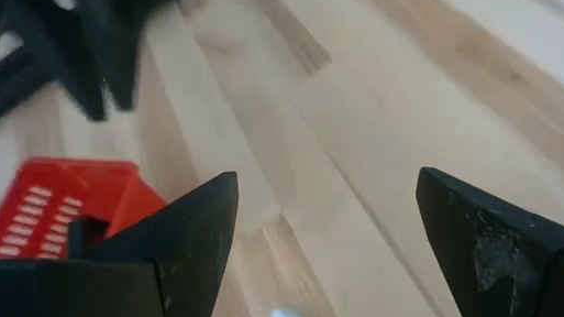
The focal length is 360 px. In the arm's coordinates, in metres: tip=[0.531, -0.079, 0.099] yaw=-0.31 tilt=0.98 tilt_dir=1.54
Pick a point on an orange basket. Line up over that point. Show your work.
Orange basket: pixel (63, 190)
Going straight down, the gripper lands at: (393, 256)
Error right in the picture ~ -0.230 m
Error up in the picture ~ 0.059 m
Picture right, in the arm's axes = (cos(yaw), sin(yaw)) = (cos(-0.31), sin(-0.31)) = (0.952, -0.305)
Picture up, in the arm's axes = (-sin(yaw), cos(yaw)) = (0.305, 0.952)
Move = error right * picture right + error up * picture up = -0.230 * (0.952, -0.305) + 0.059 * (0.305, 0.952) = (-0.201, 0.126) m
Goal = tip + move = (0.531, -0.079) + (-0.201, 0.126) = (0.330, 0.047) m
Length of the move = sqrt((-0.201)**2 + 0.126**2) = 0.237 m
Lined up before the move (within 0.02 m)? 0.237 >= 0.02, so no
